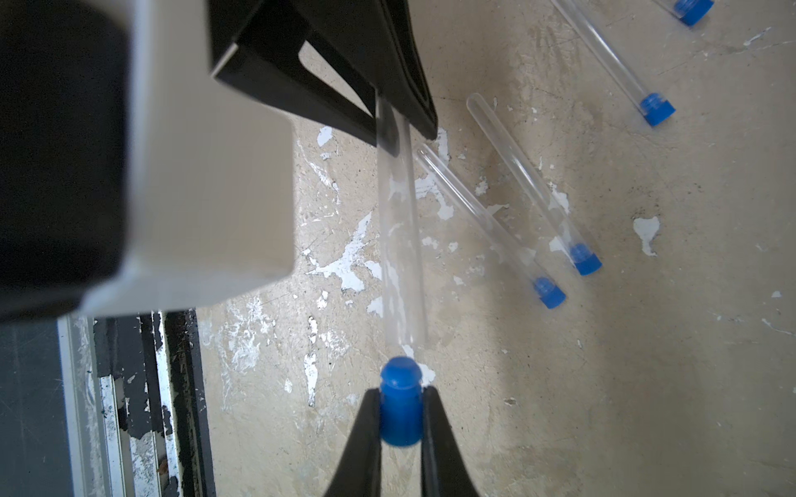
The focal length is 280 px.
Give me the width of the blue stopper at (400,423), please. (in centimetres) Around 1.3 centimetres, I'd say.
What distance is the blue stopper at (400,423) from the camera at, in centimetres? It's about 8.3 centimetres away.
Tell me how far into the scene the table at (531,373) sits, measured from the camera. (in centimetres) The camera is 22.6 centimetres from the table at (531,373).
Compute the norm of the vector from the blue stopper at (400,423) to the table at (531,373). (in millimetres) approx 185 millimetres
